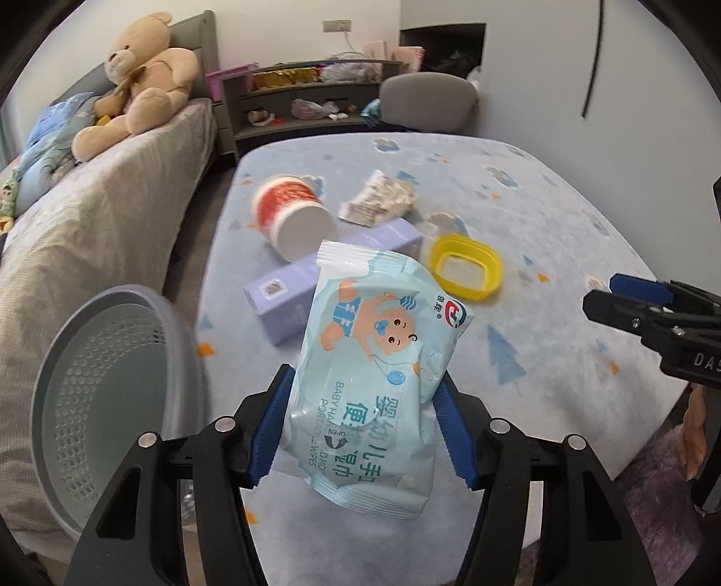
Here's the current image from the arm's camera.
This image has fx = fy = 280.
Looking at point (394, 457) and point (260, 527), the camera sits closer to point (394, 457).
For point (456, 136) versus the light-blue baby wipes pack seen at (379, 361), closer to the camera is the light-blue baby wipes pack seen at (379, 361).
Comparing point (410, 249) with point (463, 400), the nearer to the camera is point (463, 400).
